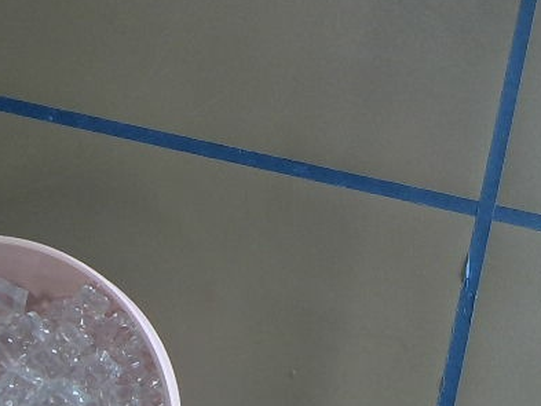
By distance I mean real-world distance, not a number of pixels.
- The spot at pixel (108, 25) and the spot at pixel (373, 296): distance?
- 0.252 metres.
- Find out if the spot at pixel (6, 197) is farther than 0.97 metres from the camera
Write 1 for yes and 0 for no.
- 0
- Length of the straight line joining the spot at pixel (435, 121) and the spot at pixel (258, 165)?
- 0.118 metres.
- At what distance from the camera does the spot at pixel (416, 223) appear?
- 0.395 metres.
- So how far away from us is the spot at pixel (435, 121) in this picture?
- 0.402 metres.
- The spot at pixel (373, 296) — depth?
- 0.393 metres.
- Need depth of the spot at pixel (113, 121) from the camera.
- 0.430 metres.
